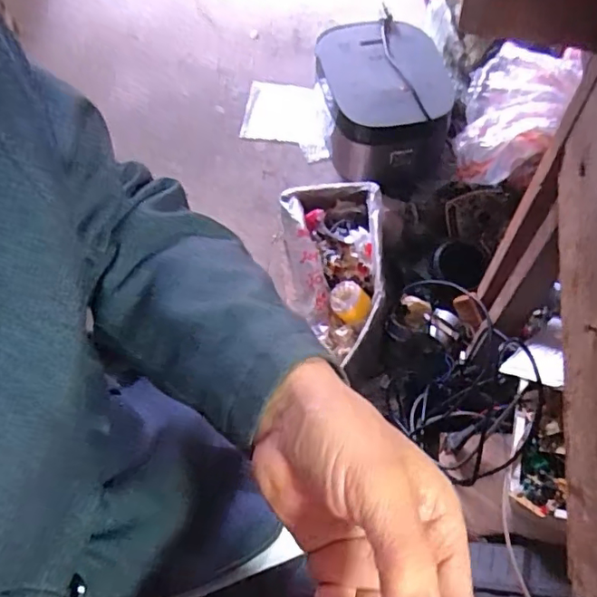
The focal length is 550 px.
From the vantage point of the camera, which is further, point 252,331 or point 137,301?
point 137,301

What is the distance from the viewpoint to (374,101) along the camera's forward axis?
1083 mm

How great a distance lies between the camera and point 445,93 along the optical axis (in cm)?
106.9

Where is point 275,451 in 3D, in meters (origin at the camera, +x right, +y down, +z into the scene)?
(-0.009, 0.074, 0.266)

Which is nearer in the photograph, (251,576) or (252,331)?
(252,331)

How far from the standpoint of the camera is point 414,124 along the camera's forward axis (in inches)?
41.56

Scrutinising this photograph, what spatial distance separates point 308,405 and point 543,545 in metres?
0.55

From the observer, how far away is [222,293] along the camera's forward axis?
0.32 metres

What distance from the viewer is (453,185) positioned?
114.1cm

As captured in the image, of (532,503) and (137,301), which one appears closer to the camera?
(137,301)

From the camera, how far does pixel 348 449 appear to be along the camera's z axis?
0.745ft

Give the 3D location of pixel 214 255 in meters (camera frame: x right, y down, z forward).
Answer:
(-0.048, -0.025, 0.356)

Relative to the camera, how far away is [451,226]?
45.56 inches

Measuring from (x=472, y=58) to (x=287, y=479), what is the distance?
3.694ft

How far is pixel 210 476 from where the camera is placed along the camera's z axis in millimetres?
456

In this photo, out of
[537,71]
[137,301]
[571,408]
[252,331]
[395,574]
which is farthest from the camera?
[537,71]

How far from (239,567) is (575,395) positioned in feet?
0.96

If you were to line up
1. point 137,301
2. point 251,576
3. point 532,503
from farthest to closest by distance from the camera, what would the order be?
point 532,503
point 251,576
point 137,301

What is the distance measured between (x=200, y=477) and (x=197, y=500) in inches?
0.73

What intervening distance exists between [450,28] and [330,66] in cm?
28.9

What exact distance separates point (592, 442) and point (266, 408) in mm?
236

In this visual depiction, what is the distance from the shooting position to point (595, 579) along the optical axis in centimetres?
30.8

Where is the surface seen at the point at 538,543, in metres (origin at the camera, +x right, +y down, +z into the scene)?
(0.304, 0.311, 0.636)
